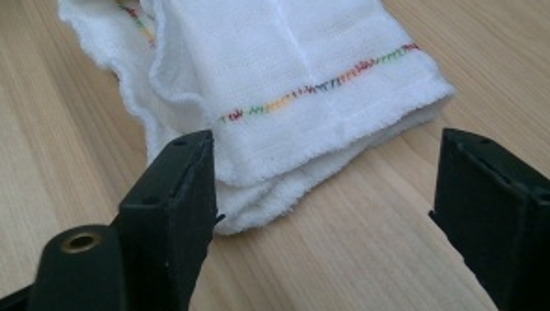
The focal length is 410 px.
Input: Distance to the spot at pixel (470, 287) exceeds distance to the spot at pixel (161, 220) by how much? Measure in centimeters. Round it.
Output: 9 cm
Input: Which has more distance from the camera: the spot at pixel (286, 304) or the cloth at (271, 73)?
Output: the cloth at (271, 73)
Input: How much extra distance from the camera does the spot at pixel (286, 226) have compared with the spot at pixel (151, 285)? Measure in centimeters. Round it.
Output: 9 cm
Input: Where along the depth axis is the spot at pixel (0, 142), counting from the camera? Measure in centimeters. Round it.
Output: 17 cm
Input: distance camera the spot at pixel (183, 257)
Measure in centimeters. Round it.
Output: 8 cm
